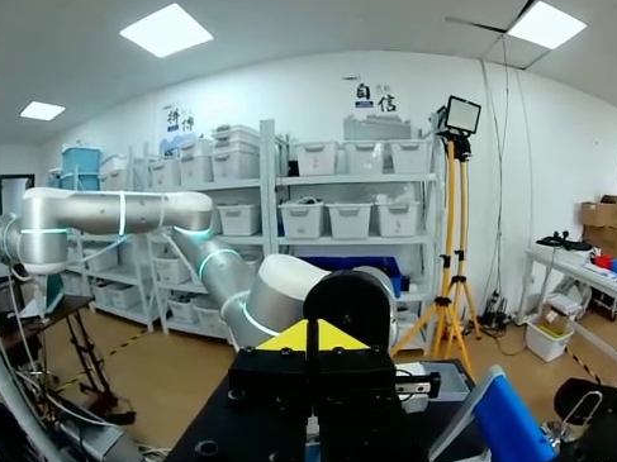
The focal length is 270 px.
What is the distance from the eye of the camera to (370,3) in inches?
53.17

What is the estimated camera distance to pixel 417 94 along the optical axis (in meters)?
2.05

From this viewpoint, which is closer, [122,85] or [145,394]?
[145,394]

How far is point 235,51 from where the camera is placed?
2001 mm

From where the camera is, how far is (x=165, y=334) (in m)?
2.18

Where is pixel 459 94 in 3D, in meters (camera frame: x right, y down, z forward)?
(1.409, -1.281, 1.977)

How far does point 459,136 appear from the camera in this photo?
1421mm

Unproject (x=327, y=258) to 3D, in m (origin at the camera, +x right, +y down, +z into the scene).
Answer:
(0.166, 0.244, 2.341)

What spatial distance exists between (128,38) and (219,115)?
124.4 cm

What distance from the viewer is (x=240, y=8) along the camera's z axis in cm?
137.6

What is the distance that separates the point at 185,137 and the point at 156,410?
248.2 centimetres

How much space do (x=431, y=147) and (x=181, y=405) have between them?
238.5 cm

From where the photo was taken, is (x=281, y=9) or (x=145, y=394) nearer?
(x=145, y=394)

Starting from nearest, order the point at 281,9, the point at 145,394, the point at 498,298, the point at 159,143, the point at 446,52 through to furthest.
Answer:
the point at 145,394 → the point at 281,9 → the point at 446,52 → the point at 498,298 → the point at 159,143

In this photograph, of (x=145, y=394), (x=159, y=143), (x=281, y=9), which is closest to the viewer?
(x=145, y=394)

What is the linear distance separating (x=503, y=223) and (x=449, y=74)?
1.53 m

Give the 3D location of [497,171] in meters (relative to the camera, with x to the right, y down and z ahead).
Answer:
(1.770, -0.553, 2.012)

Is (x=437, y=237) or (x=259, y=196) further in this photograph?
(x=259, y=196)

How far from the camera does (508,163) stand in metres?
1.98

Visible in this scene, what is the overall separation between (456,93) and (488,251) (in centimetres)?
153.1

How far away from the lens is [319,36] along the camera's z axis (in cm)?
184.7

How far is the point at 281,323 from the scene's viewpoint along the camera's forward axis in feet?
1.12

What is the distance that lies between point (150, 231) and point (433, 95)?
2.45m
